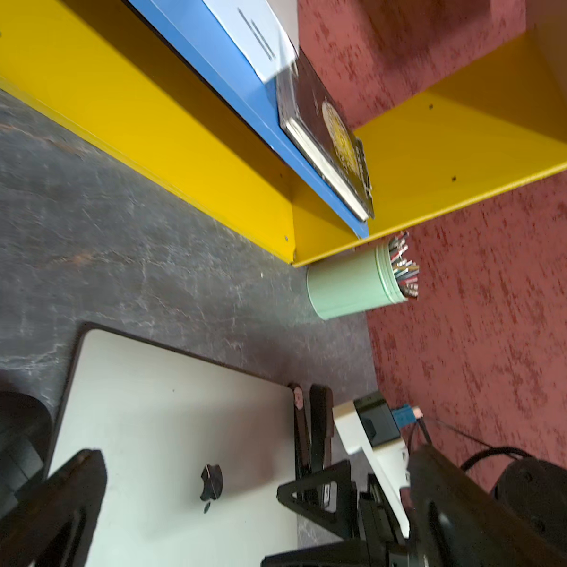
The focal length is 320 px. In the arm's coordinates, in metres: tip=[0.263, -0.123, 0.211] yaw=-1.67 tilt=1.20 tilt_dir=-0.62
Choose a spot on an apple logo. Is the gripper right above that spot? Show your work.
Apple logo: at (213, 481)
Going straight down, the gripper lands at: (32, 459)
Offset right in the picture ≈ 0.173 m
Offset up in the picture ≈ -0.020 m
Picture right, in the arm's axes = (cos(yaw), sin(yaw)) = (cos(-1.67), sin(-1.67)) = (-0.099, -0.995)
Picture up, in the arm's axes = (-sin(yaw), cos(yaw)) = (0.995, -0.099)
Move = offset right · picture right + offset up · picture up = 0.173 · (-0.099, -0.995) + (-0.020) · (0.995, -0.099) = (-0.037, -0.170) m
New position = tip + move = (0.263, -0.123) + (-0.037, -0.170) = (0.226, -0.293) m
Distance to move = √((-0.037)² + (-0.170)²) = 0.174 m
Lined up (within 0.02 m)? 0.174 ≥ 0.02, so no
